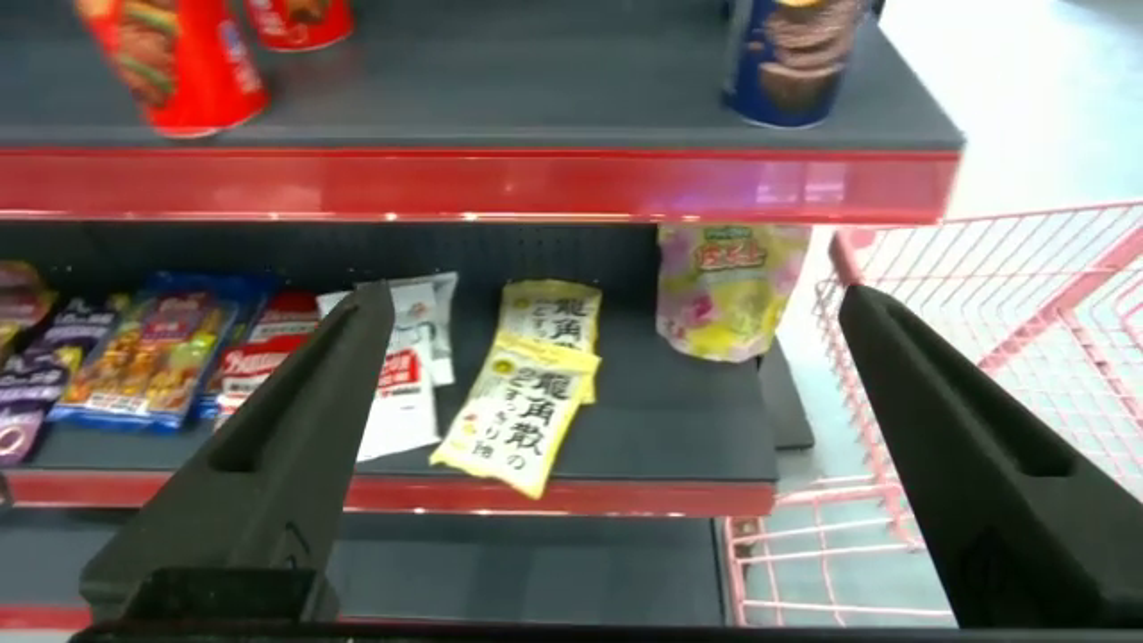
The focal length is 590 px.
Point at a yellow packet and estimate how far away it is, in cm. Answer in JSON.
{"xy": [534, 386], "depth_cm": 69.3}
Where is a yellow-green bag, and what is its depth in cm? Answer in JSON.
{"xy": [731, 284], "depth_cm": 68.8}
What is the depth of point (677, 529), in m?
0.992
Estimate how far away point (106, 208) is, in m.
0.345
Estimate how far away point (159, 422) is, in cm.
67.3
